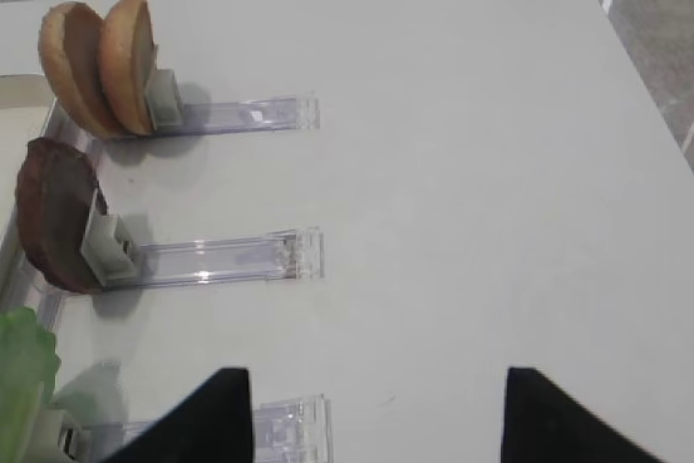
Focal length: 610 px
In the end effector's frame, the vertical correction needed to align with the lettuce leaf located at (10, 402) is 8.6cm down.
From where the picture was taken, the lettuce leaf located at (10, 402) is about 28.1cm away.
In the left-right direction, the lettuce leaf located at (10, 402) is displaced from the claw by 16.6cm left.
